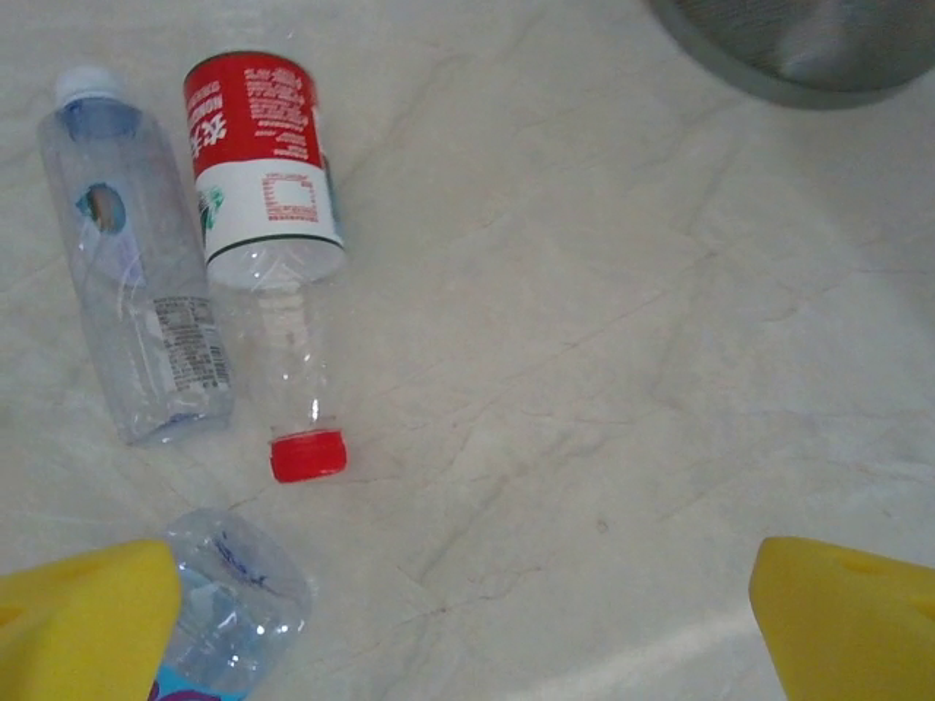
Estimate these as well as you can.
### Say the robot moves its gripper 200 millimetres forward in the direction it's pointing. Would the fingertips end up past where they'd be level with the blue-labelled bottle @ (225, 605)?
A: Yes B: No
A: Yes

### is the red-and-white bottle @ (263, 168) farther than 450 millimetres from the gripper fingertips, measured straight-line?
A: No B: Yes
A: No

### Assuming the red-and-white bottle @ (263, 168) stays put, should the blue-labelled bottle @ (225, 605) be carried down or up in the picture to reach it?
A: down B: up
B: up

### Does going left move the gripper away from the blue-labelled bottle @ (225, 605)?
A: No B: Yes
A: No

